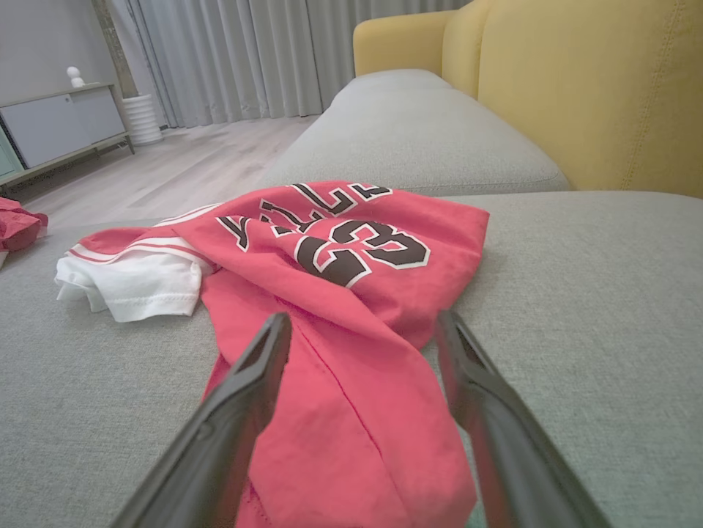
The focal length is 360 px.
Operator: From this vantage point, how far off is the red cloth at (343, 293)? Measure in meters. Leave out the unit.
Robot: 0.189
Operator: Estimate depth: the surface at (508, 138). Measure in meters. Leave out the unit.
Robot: 0.710
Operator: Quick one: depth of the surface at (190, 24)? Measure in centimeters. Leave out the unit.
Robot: 337.7
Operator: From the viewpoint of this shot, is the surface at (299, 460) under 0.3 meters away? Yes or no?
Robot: Yes.
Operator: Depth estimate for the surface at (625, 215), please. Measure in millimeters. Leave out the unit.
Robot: 338
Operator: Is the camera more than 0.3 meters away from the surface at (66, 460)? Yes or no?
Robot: No.
